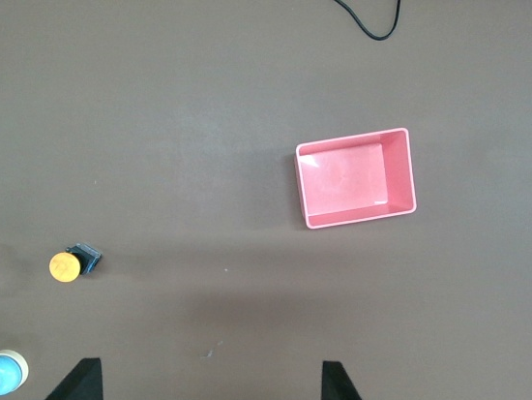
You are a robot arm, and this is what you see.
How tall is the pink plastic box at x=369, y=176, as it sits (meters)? approximately 0.057 m
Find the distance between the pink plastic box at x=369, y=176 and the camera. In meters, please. approximately 0.541 m
